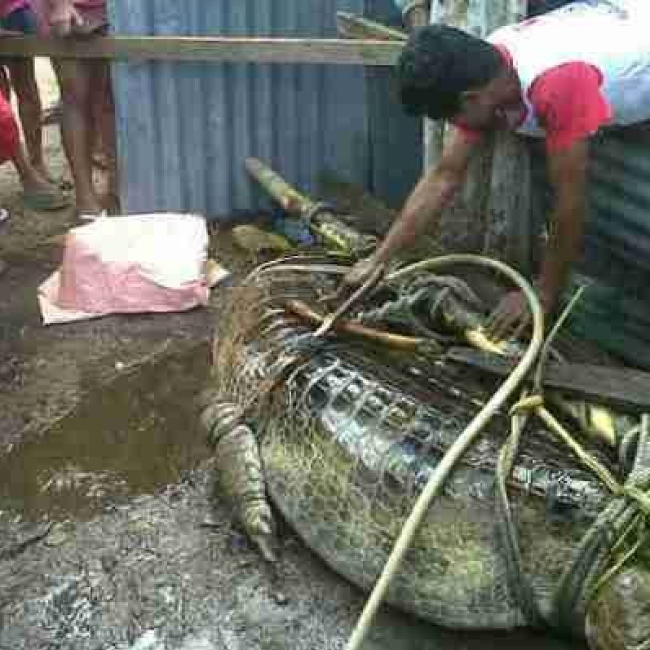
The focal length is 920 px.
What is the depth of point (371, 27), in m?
5.125
